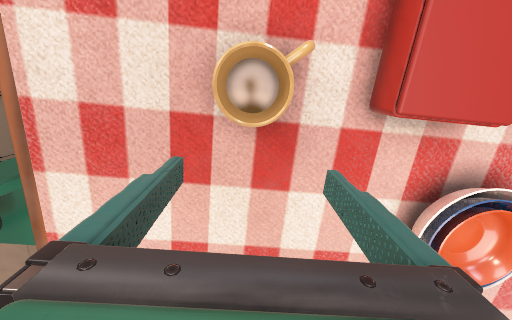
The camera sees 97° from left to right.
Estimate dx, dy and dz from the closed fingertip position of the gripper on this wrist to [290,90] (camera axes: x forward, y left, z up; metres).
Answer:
(0.006, -0.033, 0.079)

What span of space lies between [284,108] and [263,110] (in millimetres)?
72

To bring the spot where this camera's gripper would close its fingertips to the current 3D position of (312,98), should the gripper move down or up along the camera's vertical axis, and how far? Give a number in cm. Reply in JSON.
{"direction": "up", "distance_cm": 9.2}

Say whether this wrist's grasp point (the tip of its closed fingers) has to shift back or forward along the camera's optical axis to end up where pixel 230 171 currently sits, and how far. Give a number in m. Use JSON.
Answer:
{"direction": "forward", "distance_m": 0.109}

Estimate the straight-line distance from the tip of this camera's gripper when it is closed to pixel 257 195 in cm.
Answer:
12.7

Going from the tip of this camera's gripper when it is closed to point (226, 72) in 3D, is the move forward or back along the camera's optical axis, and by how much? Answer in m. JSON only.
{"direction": "forward", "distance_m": 0.045}

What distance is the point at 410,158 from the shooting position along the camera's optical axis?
31.8cm

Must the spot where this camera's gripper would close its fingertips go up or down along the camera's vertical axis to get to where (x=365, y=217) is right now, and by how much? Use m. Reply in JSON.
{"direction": "down", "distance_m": 0.020}

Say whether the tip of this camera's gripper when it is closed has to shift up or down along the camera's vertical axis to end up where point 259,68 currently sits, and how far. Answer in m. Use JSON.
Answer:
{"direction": "up", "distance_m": 0.123}

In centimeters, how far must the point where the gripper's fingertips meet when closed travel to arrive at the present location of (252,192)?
12.4

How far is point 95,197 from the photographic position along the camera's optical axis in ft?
1.06

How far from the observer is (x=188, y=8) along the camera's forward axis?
0.840 ft

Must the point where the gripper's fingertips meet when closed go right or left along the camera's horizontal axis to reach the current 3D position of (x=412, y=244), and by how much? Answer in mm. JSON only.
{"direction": "right", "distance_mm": 74}

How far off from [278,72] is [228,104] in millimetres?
67

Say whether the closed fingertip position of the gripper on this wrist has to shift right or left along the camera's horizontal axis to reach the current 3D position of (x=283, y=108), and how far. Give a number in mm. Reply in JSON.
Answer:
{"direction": "right", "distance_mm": 27}

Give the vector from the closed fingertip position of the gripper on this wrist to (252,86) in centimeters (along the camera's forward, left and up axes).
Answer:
(7.0, 0.4, 10.4)

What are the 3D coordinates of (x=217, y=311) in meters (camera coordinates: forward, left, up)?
(0.055, 0.009, -0.037)

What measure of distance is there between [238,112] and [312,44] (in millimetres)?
102

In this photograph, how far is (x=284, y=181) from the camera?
1.062ft

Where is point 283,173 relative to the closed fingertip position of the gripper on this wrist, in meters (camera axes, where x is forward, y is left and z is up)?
(0.112, -0.039, -0.005)
